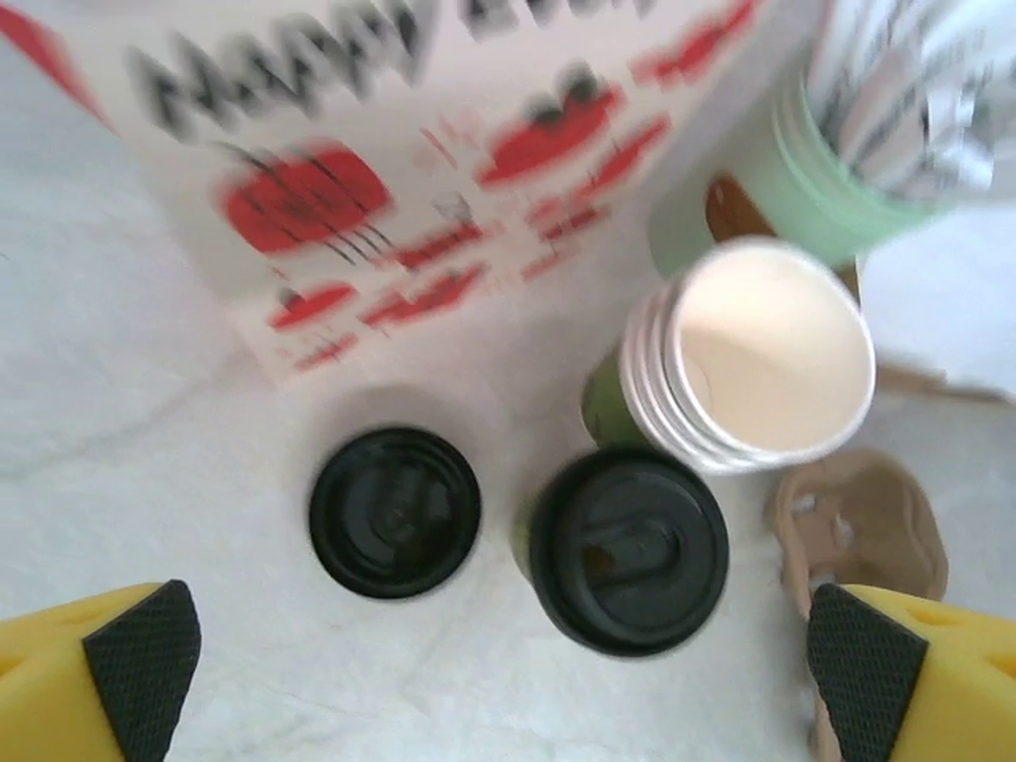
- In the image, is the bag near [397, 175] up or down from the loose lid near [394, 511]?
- up
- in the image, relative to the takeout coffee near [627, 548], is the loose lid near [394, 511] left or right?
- left
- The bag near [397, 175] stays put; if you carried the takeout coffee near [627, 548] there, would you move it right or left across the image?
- left
